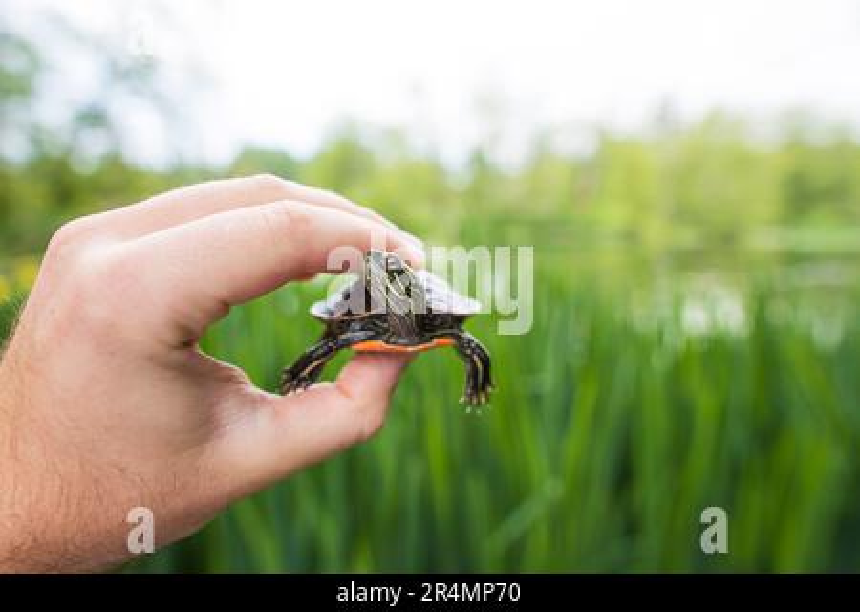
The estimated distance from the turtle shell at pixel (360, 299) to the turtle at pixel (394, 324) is 1.5 cm.
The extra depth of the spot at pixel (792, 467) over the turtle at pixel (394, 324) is 15.1 cm.
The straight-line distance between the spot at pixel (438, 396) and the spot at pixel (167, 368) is 17.5 cm.
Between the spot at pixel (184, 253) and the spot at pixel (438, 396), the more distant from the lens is the spot at pixel (438, 396).
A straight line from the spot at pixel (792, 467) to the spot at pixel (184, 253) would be 29.2 cm long.
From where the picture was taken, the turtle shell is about 32.4 cm away.
